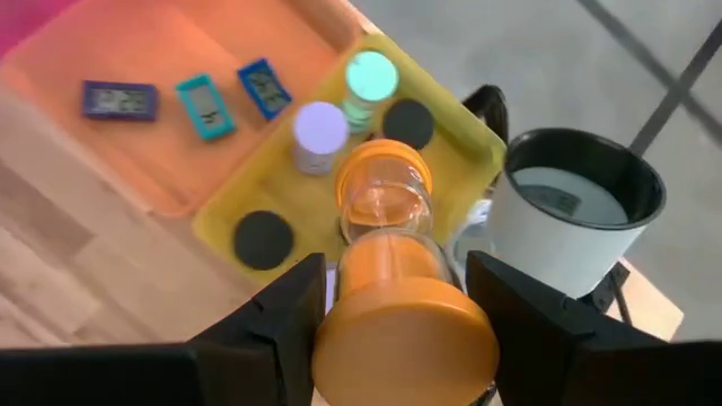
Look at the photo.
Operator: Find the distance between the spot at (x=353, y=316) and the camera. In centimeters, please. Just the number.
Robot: 7.3
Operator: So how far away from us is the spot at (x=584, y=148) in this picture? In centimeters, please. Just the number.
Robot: 29.6
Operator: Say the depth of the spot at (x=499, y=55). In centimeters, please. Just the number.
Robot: 144.6
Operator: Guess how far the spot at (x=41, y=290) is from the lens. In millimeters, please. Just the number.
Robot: 331
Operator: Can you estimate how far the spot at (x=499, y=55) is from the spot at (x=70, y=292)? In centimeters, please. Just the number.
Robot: 152.6
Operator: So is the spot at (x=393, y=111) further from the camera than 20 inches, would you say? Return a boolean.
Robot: False
